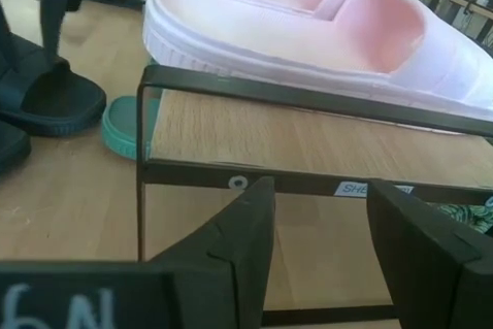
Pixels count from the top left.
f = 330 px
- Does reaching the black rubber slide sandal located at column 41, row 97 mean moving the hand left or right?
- left
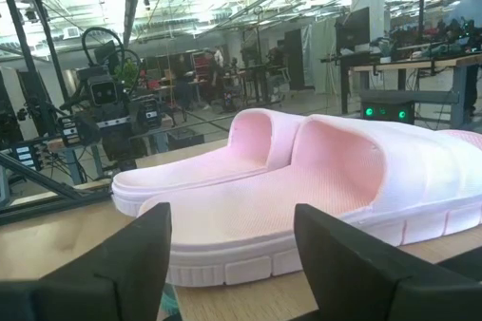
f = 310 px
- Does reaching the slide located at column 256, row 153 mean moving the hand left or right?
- right
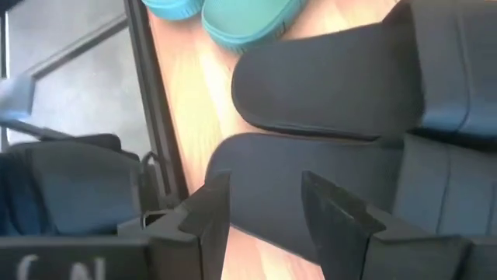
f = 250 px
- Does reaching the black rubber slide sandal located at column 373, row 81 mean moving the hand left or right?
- right
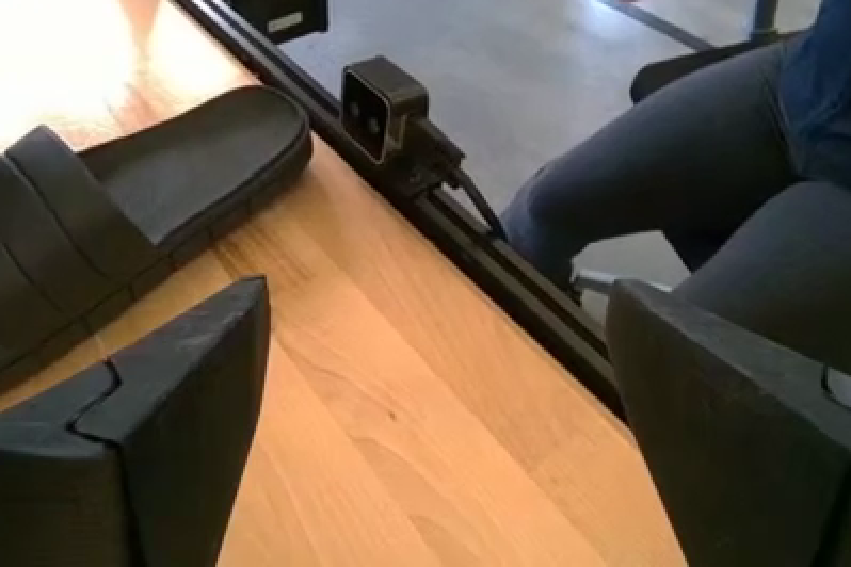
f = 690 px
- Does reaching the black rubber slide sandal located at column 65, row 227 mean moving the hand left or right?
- left
